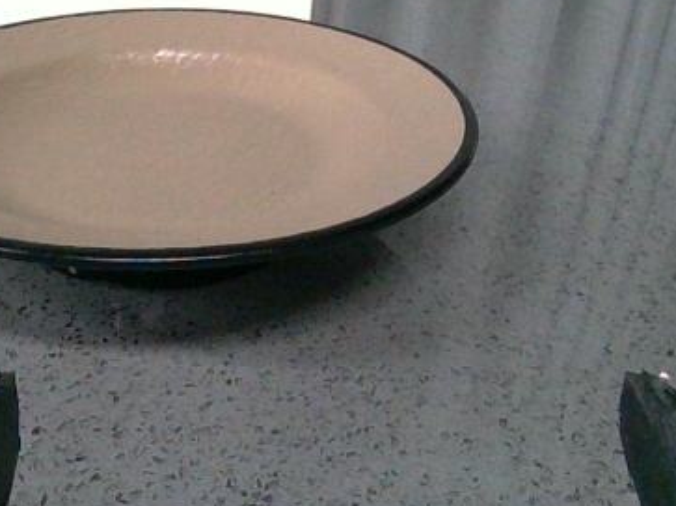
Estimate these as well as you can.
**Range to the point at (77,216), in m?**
around 0.253 meters

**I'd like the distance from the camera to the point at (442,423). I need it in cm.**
around 20.3 centimeters

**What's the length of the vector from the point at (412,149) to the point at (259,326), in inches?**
around 3.0 inches

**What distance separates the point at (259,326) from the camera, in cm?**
around 22.9 centimeters

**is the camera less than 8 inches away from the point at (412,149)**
nope

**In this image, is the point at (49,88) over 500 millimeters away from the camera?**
nope

